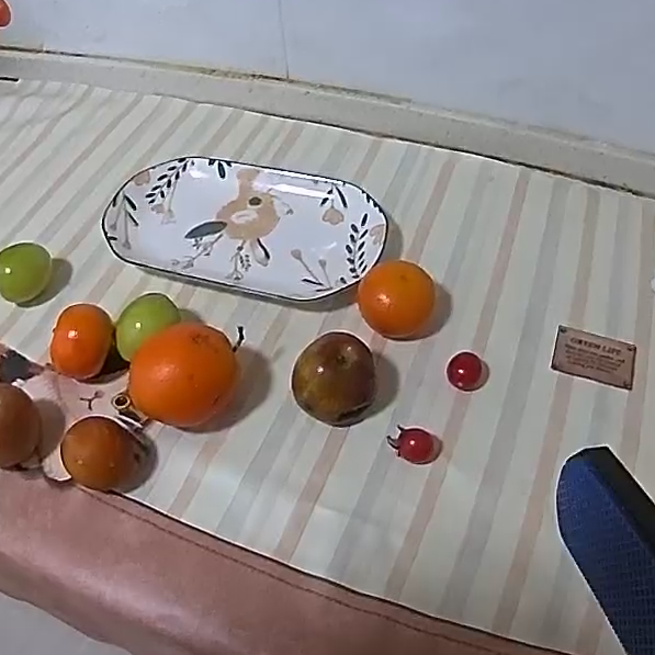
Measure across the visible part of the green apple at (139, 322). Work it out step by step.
Actual size ≈ 6.1 cm
Edges: (114, 343), (171, 299)
Size in the image = √((171 − 114)² + (343 − 299)²) = 72 px
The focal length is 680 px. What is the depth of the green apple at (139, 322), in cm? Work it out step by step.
Depth = focal length × actual size / size in the image = 680 × 6.1 / 72 = 57.6 cm
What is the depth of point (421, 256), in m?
0.638
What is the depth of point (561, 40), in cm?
60.7
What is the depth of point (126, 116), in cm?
84.6
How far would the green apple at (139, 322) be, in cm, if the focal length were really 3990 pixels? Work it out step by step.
Depth = focal length × actual size / size in the image = 3990 × 6.1 / 72 = 338.0 cm
